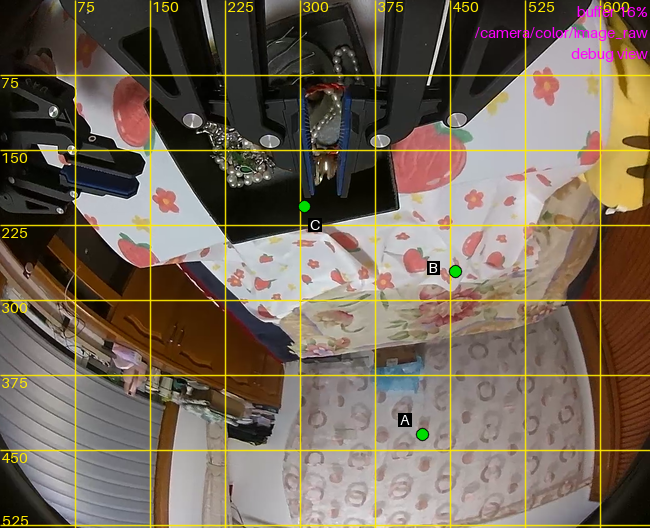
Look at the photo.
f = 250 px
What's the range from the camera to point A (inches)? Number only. 51.2
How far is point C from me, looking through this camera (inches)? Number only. 7.1
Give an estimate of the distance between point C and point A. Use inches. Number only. 73.2
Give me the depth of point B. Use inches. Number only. 24.8
